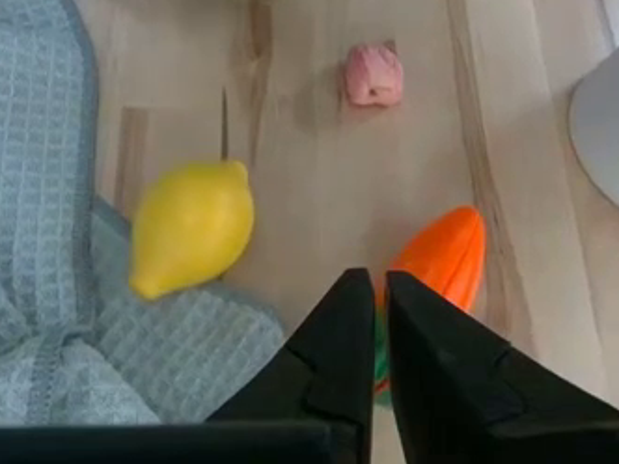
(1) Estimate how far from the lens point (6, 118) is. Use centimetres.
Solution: 24.1 centimetres
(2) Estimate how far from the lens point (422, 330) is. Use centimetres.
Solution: 8.1 centimetres
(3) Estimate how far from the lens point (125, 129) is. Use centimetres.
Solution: 26.5 centimetres
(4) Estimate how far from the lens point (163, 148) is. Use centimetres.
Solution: 26.6 centimetres
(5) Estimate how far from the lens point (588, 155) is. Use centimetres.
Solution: 30.2 centimetres
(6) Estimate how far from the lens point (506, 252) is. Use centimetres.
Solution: 28.4 centimetres
